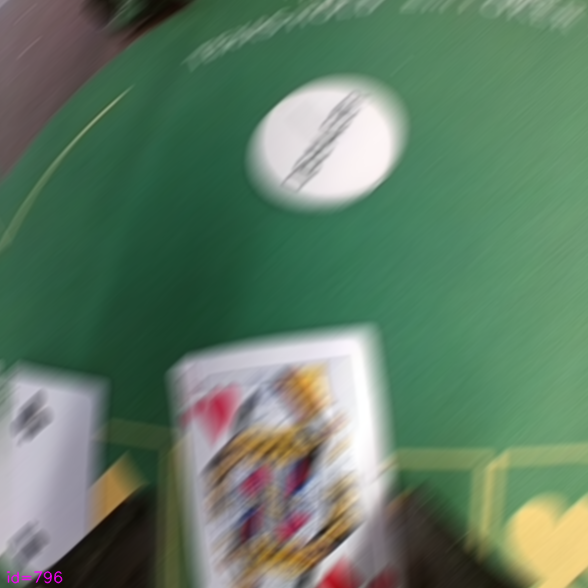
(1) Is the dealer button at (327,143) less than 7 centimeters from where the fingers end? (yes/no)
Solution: no
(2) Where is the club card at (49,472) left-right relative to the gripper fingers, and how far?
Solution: About 8.5 centimeters to the left.
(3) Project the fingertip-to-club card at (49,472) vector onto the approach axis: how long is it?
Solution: 2.8 centimeters ahead.
